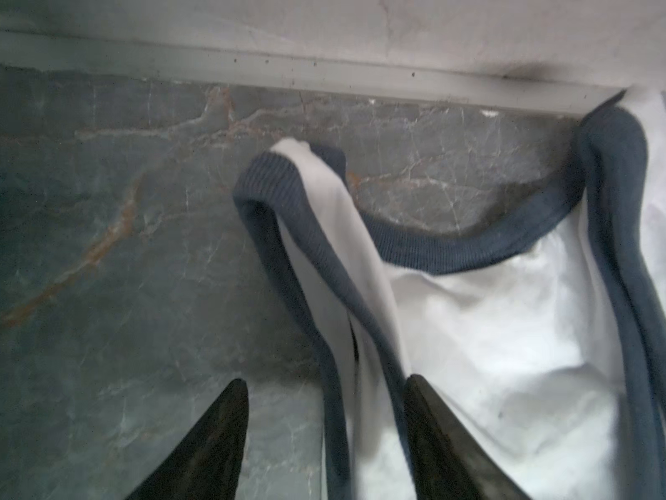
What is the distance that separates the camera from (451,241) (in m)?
0.133

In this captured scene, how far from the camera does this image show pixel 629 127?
120 millimetres

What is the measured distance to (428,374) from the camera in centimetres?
12.3

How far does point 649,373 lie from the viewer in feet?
0.409

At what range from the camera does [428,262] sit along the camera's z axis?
0.130 meters

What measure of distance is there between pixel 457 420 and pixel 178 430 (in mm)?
106

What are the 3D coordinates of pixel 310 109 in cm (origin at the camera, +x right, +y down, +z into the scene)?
(-1.1, -6.6, 13.8)

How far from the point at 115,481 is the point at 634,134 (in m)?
0.248

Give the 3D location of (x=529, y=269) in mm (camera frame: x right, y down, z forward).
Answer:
(91, 8, 132)

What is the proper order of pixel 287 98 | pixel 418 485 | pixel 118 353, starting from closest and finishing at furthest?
pixel 418 485, pixel 118 353, pixel 287 98

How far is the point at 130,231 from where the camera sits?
0.401ft

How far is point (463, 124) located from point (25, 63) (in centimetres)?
21.7

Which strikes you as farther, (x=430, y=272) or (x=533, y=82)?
(x=533, y=82)

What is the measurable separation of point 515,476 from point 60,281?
0.206 meters

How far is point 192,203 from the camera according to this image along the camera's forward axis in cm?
12.6

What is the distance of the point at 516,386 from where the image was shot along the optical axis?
126mm

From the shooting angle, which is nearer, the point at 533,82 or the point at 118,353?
the point at 118,353

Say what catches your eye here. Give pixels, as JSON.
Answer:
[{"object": "strap", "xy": [317, 243]}]
